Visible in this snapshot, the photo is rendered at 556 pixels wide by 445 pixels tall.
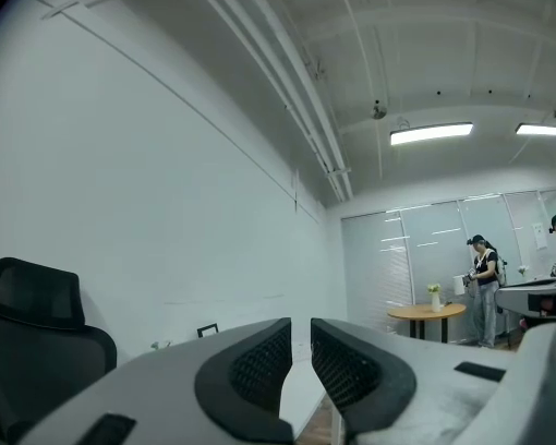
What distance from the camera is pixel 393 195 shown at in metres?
2.642

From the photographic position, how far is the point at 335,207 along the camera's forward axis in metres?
3.162

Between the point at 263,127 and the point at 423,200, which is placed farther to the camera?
the point at 423,200

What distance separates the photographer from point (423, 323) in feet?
4.883

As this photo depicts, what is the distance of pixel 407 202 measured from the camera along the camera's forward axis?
8.095ft

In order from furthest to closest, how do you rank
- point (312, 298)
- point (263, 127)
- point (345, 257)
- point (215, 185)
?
1. point (345, 257)
2. point (312, 298)
3. point (263, 127)
4. point (215, 185)

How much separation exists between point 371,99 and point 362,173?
1.456 meters

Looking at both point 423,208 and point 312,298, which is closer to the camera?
point 312,298

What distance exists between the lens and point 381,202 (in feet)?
8.952

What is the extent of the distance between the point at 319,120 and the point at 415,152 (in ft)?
8.684

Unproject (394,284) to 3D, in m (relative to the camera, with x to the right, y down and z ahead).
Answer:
(1.891, 1.001, 2.174)

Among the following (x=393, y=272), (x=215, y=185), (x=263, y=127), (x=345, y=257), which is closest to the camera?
(x=215, y=185)

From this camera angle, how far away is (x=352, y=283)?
2.539 metres

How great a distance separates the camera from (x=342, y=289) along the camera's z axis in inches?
100.77

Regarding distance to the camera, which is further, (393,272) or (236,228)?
(393,272)

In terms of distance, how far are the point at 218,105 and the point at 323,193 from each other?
2.593m

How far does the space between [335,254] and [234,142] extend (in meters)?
2.438

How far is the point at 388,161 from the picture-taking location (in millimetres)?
2881

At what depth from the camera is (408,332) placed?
176.6 cm

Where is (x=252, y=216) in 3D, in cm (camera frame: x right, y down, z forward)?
(-19.7, -4.7, 127.6)

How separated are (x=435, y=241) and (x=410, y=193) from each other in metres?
1.006

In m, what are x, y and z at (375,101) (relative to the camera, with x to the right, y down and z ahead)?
(1.480, -2.007, 2.084)

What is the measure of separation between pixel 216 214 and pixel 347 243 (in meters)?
2.482
